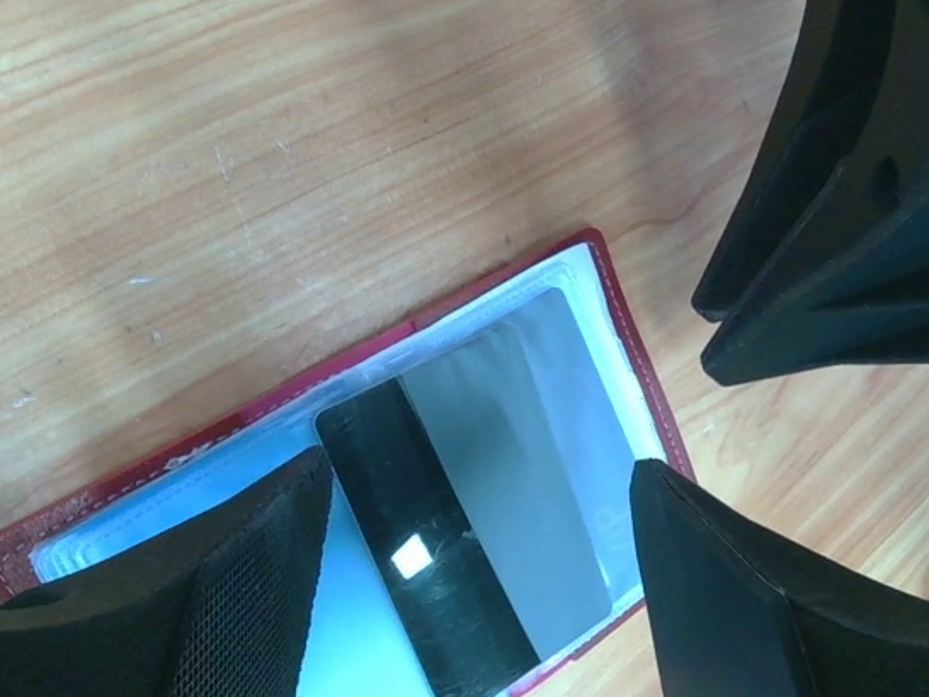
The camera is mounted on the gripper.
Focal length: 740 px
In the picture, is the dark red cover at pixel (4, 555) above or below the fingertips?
below
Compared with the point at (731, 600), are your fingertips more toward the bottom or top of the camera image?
top
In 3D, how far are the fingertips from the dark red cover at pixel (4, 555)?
9.7 cm
